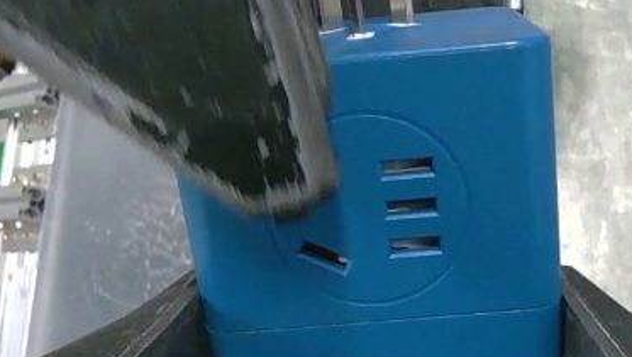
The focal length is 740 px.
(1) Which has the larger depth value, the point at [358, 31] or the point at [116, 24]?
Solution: The point at [358, 31].
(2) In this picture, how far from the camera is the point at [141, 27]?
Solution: 9.4 cm.
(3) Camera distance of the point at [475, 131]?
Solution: 10.7 cm.
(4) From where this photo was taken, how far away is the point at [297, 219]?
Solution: 11.4 cm.
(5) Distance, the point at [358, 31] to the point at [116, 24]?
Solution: 4.2 cm.
